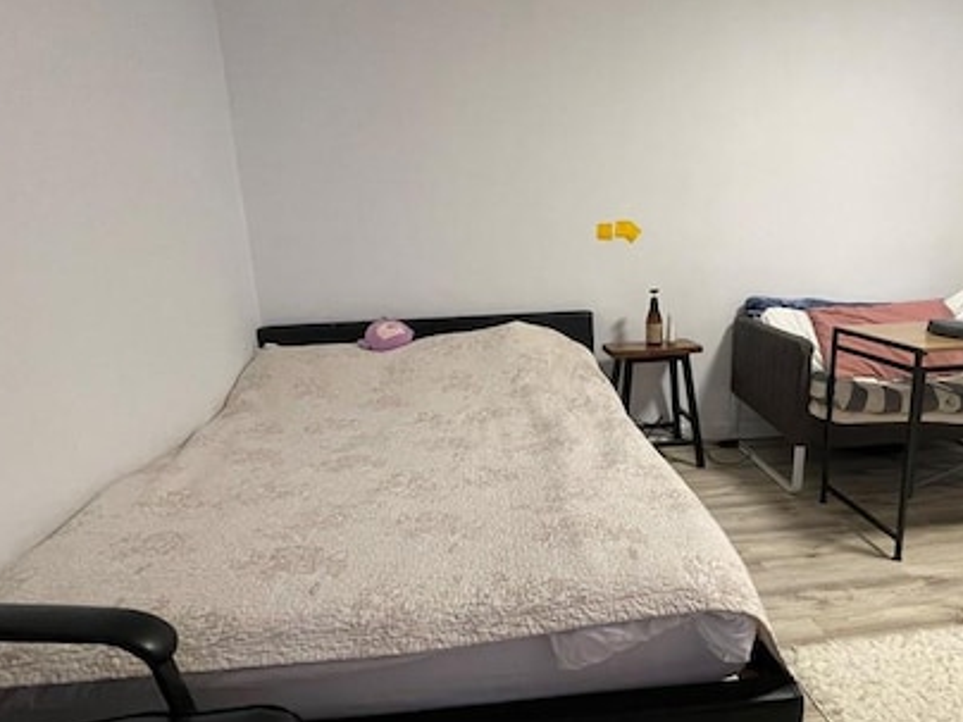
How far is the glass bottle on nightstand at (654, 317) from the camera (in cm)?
297.5
